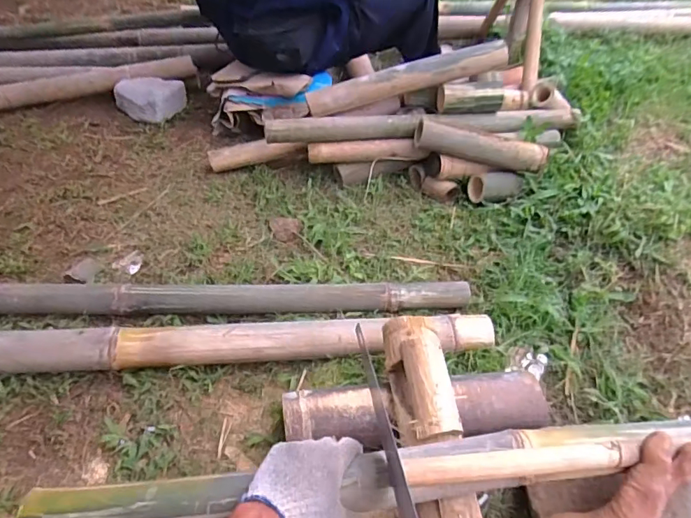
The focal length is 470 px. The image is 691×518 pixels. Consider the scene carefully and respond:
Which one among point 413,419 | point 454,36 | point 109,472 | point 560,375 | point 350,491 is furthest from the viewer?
point 454,36

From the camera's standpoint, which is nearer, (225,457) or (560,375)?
(225,457)

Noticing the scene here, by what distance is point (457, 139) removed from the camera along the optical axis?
123.9cm

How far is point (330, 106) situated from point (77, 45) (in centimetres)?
124.8

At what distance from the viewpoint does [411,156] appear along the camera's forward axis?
1.295 m

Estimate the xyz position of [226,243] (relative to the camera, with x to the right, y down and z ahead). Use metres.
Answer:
(-0.291, -0.038, 1.154)

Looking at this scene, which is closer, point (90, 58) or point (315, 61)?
point (315, 61)

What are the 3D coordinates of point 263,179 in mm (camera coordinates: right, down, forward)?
(-230, -224, 1333)

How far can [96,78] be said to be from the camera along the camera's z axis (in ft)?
5.248

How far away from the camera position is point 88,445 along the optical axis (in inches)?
32.18

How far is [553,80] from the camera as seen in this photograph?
56.69 inches

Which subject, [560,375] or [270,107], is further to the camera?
[270,107]

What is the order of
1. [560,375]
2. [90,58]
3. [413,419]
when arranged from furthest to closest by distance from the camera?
[90,58]
[560,375]
[413,419]

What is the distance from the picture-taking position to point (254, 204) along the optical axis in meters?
1.263

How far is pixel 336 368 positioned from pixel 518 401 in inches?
12.78

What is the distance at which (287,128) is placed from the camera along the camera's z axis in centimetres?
124.5

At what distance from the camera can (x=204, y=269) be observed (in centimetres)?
109.0

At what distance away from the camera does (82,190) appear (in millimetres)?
1285

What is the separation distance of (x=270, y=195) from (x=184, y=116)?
22.82 inches

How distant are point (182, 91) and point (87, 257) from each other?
0.765 meters

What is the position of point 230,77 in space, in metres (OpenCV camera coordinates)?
(-0.353, -0.556, 1.450)

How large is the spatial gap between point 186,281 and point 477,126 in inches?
34.39

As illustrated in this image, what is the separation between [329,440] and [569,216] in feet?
2.887
